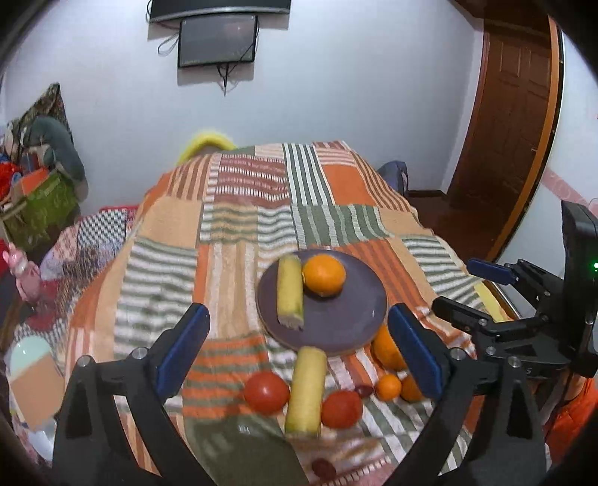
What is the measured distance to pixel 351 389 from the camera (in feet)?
0.74

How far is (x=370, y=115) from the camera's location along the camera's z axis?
133.3 cm

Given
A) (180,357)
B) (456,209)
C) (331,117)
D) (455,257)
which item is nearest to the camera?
(180,357)

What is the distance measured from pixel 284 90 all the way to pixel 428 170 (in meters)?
1.49

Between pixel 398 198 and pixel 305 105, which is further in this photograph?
pixel 305 105

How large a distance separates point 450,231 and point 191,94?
83.38 inches

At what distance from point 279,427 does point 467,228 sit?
2232 millimetres

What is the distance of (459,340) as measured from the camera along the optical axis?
0.873ft

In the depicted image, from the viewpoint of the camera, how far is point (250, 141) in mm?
1236

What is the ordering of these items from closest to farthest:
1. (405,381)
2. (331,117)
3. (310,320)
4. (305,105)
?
(405,381) < (310,320) < (305,105) < (331,117)

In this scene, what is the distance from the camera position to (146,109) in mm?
883

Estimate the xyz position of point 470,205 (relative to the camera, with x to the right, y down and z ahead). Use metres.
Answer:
(1.596, -0.333, 1.704)

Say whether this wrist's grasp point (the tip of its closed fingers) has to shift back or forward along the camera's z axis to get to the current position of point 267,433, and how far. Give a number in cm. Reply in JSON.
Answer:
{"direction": "forward", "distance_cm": 4.4}

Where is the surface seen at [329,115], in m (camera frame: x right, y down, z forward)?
(0.186, -0.778, 1.268)

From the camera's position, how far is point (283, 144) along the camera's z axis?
0.67m

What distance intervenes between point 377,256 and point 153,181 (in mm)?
1335

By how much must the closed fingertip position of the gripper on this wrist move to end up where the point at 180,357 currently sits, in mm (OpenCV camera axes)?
(-47, 11, -57)

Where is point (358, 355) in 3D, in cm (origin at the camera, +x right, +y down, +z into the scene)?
(7.5, 14.6, 26.2)

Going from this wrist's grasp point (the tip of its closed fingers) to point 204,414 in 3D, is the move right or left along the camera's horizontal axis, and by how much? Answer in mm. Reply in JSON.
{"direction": "left", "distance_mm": 104}

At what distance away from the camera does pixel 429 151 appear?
1.68 m

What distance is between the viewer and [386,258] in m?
0.41

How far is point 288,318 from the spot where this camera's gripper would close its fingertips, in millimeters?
166

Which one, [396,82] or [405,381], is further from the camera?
[396,82]

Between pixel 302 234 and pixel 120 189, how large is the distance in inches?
52.45

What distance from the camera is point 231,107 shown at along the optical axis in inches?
41.96

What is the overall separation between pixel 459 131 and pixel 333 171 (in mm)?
1923

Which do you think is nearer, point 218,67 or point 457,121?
point 218,67
